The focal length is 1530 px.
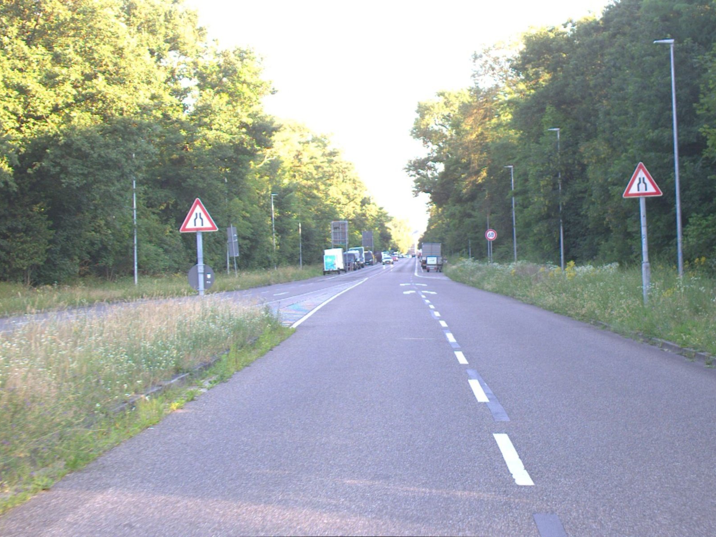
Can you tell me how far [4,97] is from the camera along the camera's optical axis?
72.6 meters

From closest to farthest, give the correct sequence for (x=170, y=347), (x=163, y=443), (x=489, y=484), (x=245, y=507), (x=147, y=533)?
(x=147, y=533) → (x=245, y=507) → (x=489, y=484) → (x=163, y=443) → (x=170, y=347)

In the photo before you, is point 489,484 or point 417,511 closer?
point 417,511

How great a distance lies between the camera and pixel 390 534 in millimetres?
8508

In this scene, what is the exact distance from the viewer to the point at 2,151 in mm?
67656

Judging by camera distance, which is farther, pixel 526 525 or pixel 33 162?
pixel 33 162

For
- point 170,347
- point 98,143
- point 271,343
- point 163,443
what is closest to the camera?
point 163,443

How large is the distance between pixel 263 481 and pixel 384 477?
2.79 ft

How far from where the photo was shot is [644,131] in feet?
189

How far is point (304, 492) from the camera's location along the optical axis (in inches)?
395

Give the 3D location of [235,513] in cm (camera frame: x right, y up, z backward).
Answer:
(-72, -144, -908)

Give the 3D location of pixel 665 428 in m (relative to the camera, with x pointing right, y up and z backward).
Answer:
(2.81, -1.45, -14.01)

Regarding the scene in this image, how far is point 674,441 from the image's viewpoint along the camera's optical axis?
1307cm

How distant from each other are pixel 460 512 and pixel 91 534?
2.25 meters

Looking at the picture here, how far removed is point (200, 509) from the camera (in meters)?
9.42

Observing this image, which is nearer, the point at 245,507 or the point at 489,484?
the point at 245,507

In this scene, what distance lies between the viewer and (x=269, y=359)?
76.9 ft

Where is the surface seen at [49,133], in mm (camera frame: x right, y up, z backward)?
(-15738, 6815, -77977)

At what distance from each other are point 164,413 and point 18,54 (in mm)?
60469

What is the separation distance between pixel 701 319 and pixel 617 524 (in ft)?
59.5

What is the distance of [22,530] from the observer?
8.58m

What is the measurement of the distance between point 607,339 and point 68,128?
47013 mm

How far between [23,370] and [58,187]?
6677cm
